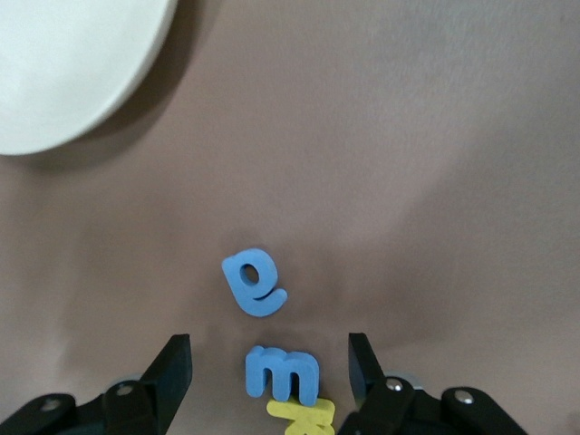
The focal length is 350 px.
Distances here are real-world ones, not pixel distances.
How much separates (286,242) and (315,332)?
0.153 ft

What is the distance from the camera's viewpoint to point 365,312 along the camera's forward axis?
165mm

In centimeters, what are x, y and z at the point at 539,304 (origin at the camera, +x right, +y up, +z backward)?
(10.4, -3.6, -14.5)

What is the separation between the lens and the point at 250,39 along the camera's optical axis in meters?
0.162

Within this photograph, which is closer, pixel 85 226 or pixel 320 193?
pixel 320 193

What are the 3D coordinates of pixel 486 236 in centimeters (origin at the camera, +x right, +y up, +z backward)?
(8.2, -0.7, -14.7)

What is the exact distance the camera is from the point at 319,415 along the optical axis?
16.9 cm

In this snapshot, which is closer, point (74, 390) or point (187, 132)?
point (187, 132)

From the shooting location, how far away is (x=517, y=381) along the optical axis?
152mm

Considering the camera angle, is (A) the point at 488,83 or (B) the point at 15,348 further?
(B) the point at 15,348

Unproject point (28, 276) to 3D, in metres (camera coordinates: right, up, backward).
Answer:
(-0.164, -0.036, -0.216)

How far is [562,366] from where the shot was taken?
0.146 meters

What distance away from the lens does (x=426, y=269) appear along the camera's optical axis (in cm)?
15.5

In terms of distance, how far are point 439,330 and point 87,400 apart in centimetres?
21.3

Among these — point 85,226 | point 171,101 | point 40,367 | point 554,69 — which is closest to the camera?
point 554,69

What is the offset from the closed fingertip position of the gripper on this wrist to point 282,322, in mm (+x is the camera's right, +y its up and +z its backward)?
(6, 8, -13)

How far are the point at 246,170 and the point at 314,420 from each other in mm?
126

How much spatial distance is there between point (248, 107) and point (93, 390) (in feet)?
0.638

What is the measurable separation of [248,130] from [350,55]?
5.6 centimetres

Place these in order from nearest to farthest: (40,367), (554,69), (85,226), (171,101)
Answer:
(554,69), (171,101), (85,226), (40,367)

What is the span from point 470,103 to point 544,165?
3.8 centimetres

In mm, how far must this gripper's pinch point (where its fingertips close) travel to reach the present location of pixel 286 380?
21

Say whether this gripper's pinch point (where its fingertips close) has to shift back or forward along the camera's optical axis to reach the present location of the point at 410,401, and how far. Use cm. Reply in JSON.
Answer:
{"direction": "back", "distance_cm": 6.1}

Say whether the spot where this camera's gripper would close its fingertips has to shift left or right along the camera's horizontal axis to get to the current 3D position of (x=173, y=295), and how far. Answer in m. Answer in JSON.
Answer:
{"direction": "left", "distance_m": 0.054}

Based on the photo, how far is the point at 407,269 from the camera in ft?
0.517

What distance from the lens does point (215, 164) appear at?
0.573ft

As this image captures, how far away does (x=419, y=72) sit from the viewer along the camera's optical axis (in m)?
0.146
